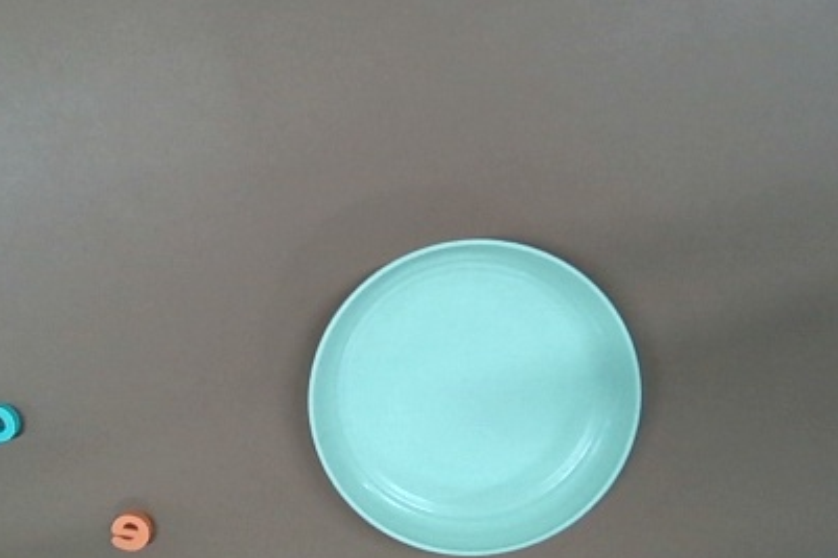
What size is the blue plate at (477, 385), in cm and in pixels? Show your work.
True size: about 19.9 cm
Opposite edges: (310, 398), (640, 398)
Size in pixels = 640 - 310 = 330 px
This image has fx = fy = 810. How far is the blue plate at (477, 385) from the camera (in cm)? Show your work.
Distance from the camera = focal length * true size / size in pixels = 810 * 19.9 / 330 = 48.8 cm
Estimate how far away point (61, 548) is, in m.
0.542
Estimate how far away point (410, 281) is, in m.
0.490
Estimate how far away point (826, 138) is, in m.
0.468
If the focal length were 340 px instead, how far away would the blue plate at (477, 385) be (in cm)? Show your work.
Distance from the camera = focal length * true size / size in pixels = 340 * 19.9 / 330 = 20.5 cm
